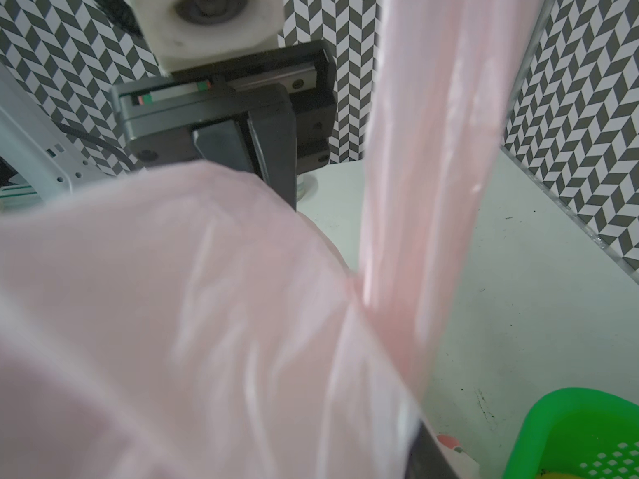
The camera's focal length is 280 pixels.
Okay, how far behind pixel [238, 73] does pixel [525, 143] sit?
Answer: By about 49.3 centimetres.
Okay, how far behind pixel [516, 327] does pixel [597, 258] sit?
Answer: By about 6.7 centimetres.
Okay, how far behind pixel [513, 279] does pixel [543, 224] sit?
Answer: By about 7.3 centimetres.
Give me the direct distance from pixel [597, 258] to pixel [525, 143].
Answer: They're about 29.1 centimetres apart.
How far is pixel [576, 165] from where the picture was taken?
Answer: Maybe 50.4 centimetres.
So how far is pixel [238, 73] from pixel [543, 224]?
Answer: Best guess: 57.6 centimetres.
